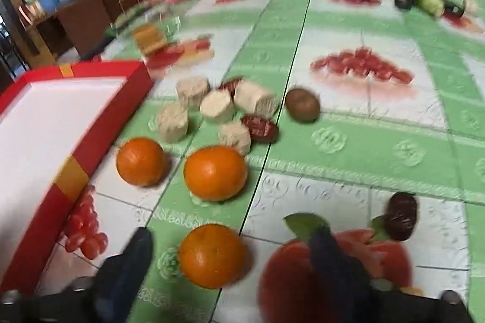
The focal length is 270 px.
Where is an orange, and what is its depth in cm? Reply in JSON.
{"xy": [212, 255], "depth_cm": 11.0}
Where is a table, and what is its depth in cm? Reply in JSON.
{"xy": [385, 146], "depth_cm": 15.5}
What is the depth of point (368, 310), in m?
0.06
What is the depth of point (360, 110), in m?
0.18
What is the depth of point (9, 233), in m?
0.17
